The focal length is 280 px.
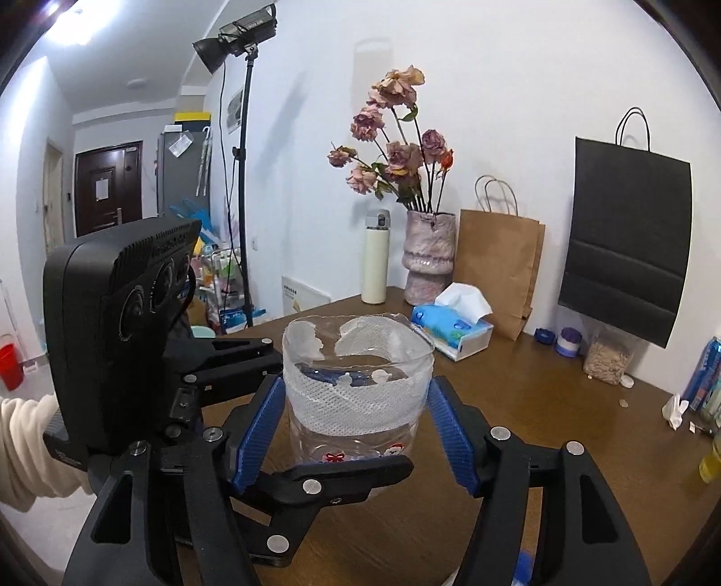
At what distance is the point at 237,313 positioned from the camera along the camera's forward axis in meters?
1.653

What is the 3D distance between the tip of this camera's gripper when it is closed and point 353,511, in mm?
177

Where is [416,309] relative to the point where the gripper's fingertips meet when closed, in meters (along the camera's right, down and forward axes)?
(0.117, -0.028, 0.407)

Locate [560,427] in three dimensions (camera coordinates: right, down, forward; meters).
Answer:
(0.292, 0.174, 0.288)

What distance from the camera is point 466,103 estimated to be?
51.7cm

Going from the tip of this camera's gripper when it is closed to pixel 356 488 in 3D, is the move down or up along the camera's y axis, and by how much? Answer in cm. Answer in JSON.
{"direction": "down", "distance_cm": 3.5}

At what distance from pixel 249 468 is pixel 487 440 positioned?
0.240 feet

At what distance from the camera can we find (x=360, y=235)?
930 mm

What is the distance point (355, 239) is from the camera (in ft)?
3.119

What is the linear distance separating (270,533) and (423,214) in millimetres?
622

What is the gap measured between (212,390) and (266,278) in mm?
1525

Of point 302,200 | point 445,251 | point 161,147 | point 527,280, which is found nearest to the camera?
point 527,280

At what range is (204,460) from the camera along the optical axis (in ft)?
0.199

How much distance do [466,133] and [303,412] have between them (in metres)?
0.710

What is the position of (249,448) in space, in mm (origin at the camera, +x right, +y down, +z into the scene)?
(-33, 44, 73)

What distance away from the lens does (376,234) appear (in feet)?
2.063

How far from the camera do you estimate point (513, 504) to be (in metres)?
0.044

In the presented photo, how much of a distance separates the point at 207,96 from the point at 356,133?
9.248ft

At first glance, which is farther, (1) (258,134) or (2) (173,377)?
(1) (258,134)

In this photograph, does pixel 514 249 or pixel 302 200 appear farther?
pixel 302 200

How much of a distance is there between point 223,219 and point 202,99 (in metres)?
1.689

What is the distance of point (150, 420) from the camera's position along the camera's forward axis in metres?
0.087

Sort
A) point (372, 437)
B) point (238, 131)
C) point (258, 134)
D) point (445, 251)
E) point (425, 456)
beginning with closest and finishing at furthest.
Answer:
point (372, 437) < point (425, 456) < point (445, 251) < point (258, 134) < point (238, 131)

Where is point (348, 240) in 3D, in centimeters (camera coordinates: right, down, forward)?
(-3.0, -23.6, 98.3)

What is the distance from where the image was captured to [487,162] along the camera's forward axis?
0.539 meters

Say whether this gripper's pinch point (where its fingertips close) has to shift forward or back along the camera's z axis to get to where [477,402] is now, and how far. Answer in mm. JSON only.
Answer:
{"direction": "forward", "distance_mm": 229}
